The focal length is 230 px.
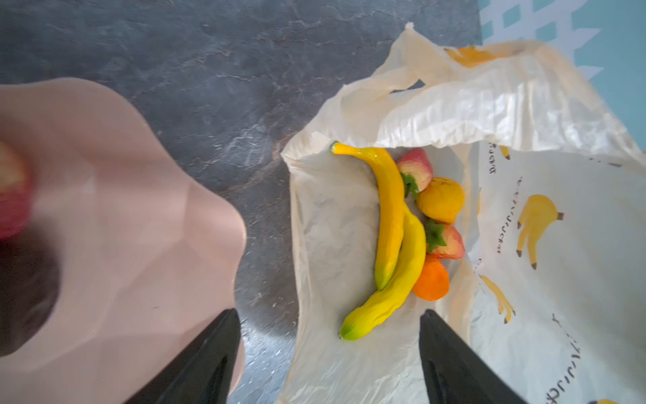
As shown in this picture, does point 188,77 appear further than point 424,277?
No

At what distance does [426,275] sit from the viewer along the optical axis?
0.329 meters

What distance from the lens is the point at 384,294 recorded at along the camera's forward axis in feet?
0.961

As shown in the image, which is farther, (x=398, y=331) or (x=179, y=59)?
(x=398, y=331)

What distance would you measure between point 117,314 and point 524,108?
271 mm

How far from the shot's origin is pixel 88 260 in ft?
0.524

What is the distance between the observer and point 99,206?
157 millimetres

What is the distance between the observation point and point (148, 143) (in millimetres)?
137

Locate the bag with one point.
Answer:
(436, 111)

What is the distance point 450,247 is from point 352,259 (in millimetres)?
163

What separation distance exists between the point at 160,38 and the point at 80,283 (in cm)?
18.6

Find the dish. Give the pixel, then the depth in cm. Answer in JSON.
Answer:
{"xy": [140, 228], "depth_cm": 16.6}

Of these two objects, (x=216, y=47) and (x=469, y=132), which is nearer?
(x=469, y=132)

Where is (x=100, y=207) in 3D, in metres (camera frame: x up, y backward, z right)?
(-0.008, -0.157, -0.158)

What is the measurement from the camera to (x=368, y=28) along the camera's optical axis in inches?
12.29

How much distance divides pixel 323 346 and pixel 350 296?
61 millimetres

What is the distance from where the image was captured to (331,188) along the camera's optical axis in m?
0.272

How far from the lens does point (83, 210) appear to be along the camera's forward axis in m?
0.155

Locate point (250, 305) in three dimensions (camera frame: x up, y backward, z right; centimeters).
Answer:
(-10.2, -22.4, -7.6)
